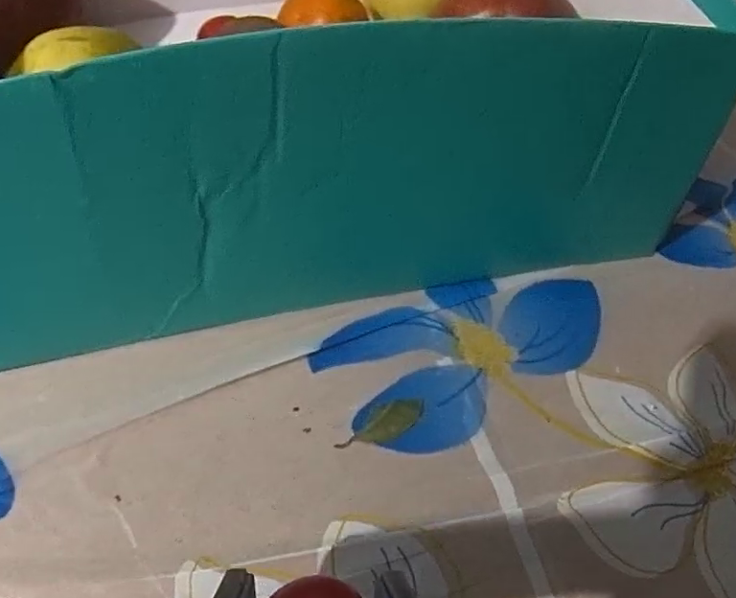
Pixel x=183, y=449 lies at roughly 8.1in from the camera.
Looking through the camera, pixel x=632, y=285 is about 10.5in away.
The actual distance between pixel x=183, y=449 and pixel x=729, y=105 is close to 8.2in.
Between pixel x=632, y=285 and pixel x=390, y=404, the distance is 4.4in.
In the comparison between pixel x=218, y=384 and pixel x=165, y=535, the closer to the camera is pixel x=165, y=535.
The 3D distance between pixel x=218, y=384 and pixel x=435, y=353 comes to 2.8in.
In this image, the depth of pixel x=435, y=353 is roughly 9.3in.
The depth of pixel x=390, y=404 is 8.7in.
